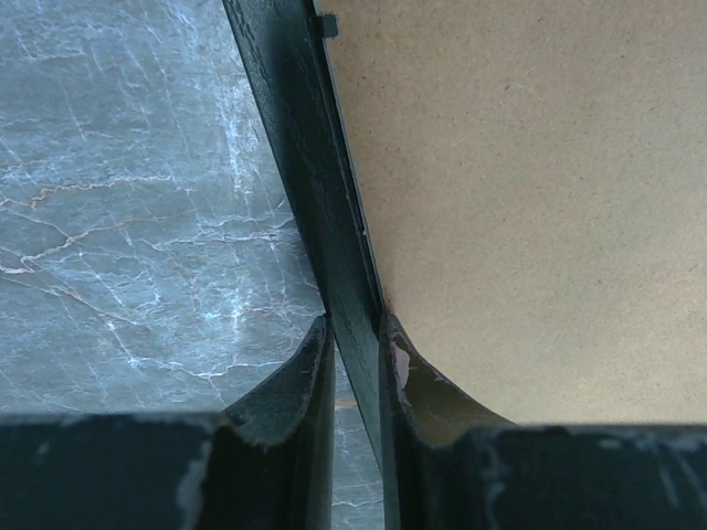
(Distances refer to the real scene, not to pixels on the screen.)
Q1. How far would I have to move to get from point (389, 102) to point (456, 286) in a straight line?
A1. ~6.2 cm.

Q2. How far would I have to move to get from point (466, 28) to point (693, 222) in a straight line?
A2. ~9.0 cm.

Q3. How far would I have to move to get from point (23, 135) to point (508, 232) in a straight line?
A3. ~13.1 cm.

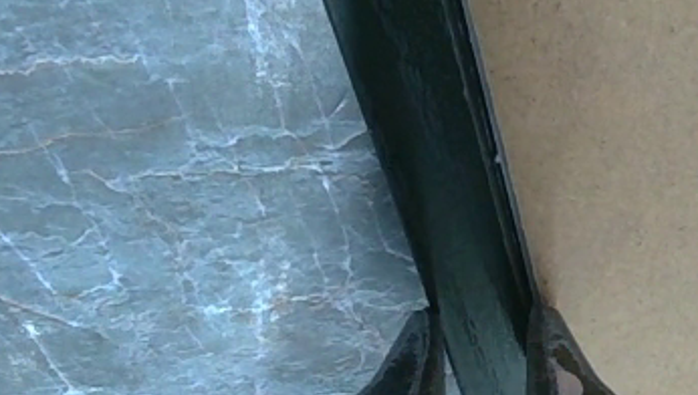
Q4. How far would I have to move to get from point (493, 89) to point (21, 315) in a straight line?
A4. ~9.8 cm.

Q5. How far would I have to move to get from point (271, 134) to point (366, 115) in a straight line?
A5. ~1.7 cm.

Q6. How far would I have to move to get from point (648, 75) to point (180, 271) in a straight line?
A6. ~8.7 cm.

